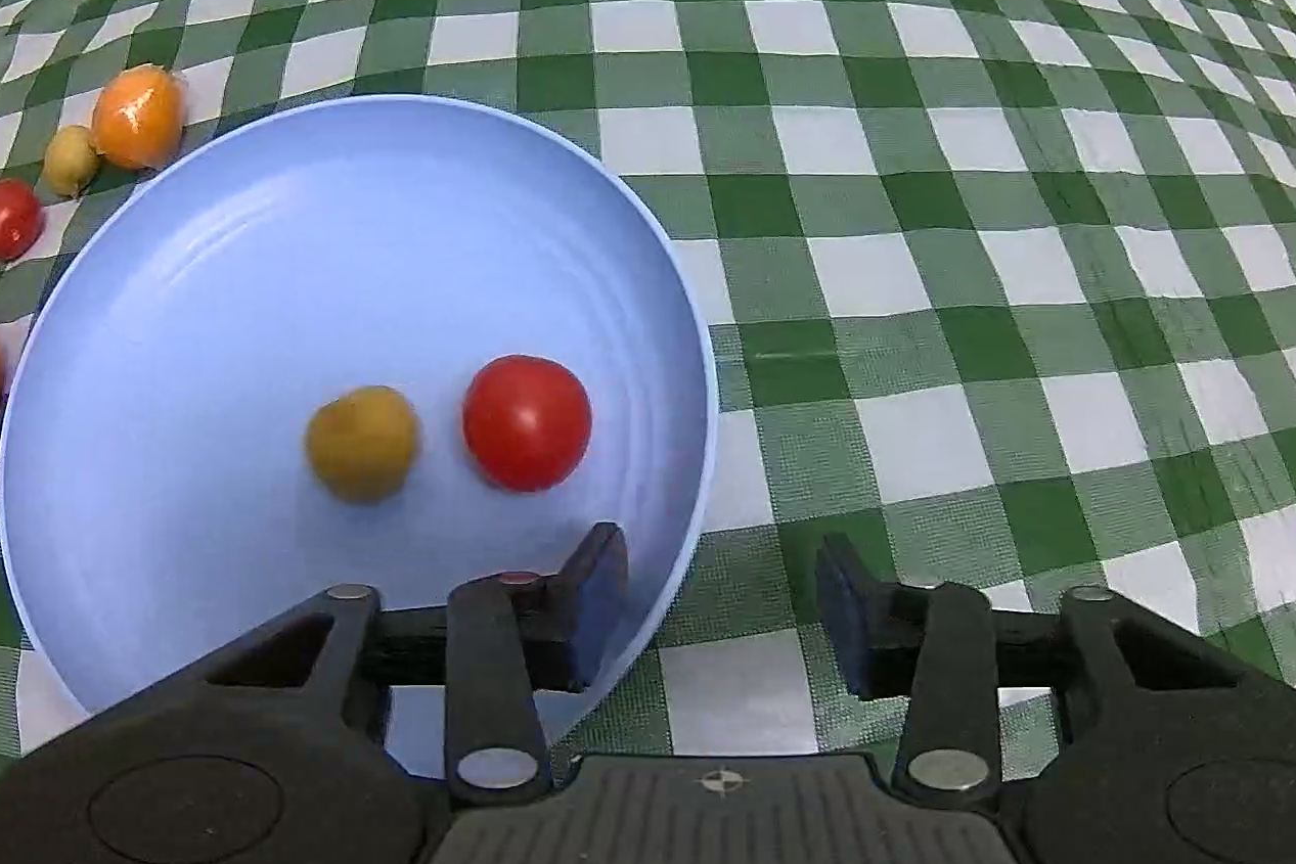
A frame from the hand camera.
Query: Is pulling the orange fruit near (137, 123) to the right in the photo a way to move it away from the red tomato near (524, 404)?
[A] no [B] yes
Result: A
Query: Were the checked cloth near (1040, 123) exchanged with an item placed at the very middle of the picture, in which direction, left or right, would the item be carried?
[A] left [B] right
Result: B
